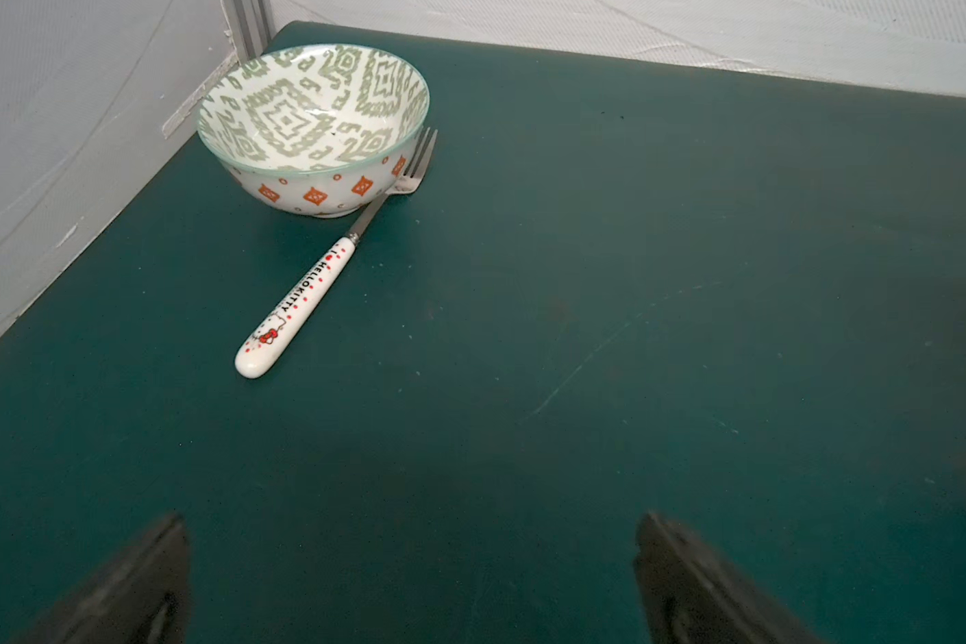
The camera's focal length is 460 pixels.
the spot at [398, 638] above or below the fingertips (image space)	below
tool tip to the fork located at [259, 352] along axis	98 millimetres
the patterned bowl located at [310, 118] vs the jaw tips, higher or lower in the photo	higher
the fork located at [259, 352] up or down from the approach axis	down
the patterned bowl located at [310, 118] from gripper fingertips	265 millimetres
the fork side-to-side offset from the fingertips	left: 68 millimetres
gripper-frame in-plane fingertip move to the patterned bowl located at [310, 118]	left: 72 millimetres; up: 41 millimetres
